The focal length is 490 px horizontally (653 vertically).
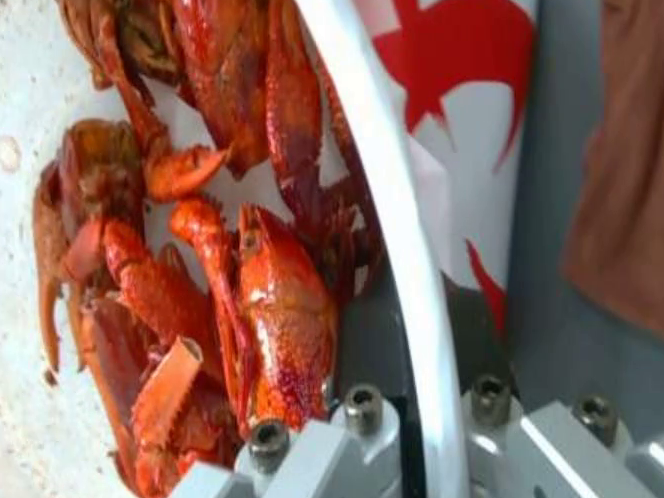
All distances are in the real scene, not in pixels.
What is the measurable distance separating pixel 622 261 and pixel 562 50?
5.17 inches

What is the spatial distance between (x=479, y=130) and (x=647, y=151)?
0.12m

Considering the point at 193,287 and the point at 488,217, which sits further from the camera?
the point at 488,217

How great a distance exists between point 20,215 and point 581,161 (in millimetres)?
364

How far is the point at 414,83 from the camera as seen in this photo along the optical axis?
0.35m

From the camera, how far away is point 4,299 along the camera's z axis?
8.12 inches

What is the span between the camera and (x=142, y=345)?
0.17 m

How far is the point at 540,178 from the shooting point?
40.9 centimetres

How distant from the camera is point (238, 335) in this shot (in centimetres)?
14.3

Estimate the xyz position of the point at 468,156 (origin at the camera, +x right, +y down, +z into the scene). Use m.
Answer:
(0.113, -0.057, 0.397)

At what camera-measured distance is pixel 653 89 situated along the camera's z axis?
0.30m

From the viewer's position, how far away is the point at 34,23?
179 millimetres

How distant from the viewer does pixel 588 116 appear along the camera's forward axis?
1.191ft

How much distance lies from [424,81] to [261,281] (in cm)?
24.6

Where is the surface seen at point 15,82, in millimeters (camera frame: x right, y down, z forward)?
(-115, -46, 186)

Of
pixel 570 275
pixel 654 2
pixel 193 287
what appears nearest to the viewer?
pixel 193 287

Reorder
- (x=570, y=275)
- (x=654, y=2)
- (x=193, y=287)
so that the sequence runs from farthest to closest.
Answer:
(x=570, y=275) > (x=654, y=2) > (x=193, y=287)

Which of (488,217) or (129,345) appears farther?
(488,217)

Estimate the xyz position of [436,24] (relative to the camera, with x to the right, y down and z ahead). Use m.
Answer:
(0.075, -0.120, 0.345)

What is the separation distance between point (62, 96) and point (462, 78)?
27.6cm

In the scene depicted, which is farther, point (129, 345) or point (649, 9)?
point (649, 9)

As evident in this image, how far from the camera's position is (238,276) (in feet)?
0.48

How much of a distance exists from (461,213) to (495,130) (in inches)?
2.34
